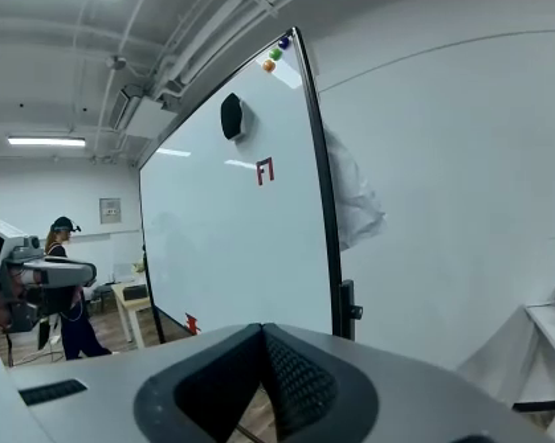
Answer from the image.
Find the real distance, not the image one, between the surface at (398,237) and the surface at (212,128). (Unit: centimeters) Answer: Approximately 109.7 cm
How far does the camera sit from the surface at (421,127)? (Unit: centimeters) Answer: Approximately 94.5 cm
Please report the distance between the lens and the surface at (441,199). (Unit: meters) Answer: Approximately 0.919 m
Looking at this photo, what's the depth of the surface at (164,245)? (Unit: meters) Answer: Approximately 0.867 m
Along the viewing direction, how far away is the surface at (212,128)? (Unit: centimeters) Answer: Approximately 57.7 cm
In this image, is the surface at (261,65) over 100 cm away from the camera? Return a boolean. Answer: False
